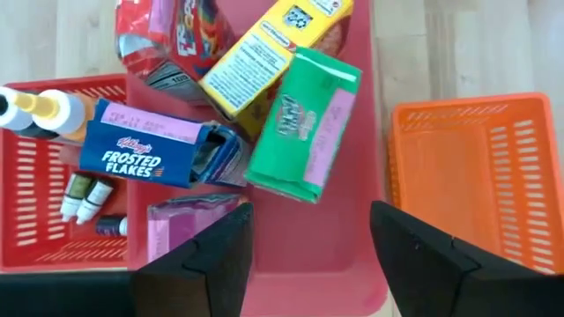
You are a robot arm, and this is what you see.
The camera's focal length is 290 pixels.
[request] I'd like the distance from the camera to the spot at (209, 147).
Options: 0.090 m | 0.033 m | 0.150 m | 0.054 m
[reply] 0.150 m
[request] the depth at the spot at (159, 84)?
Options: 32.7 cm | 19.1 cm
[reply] 19.1 cm
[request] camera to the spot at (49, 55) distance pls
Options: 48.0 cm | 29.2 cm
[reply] 29.2 cm
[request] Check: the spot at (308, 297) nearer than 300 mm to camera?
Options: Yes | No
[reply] Yes
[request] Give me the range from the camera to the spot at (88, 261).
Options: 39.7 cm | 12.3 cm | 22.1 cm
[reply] 22.1 cm
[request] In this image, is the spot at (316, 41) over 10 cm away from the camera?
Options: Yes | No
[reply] Yes
